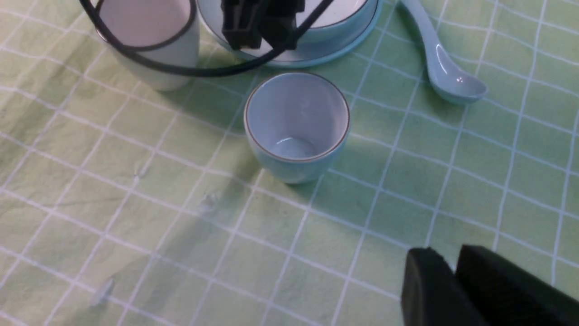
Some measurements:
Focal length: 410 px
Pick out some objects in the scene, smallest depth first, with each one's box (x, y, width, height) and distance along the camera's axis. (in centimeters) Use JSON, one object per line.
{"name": "light blue cup", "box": [244, 72, 107, 112], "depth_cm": 34.6}
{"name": "white cup", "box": [96, 0, 103, 91], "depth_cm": 35.9}
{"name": "light blue plate", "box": [198, 0, 184, 69], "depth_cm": 37.2}
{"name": "light blue spoon", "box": [401, 0, 87, 105], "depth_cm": 37.8}

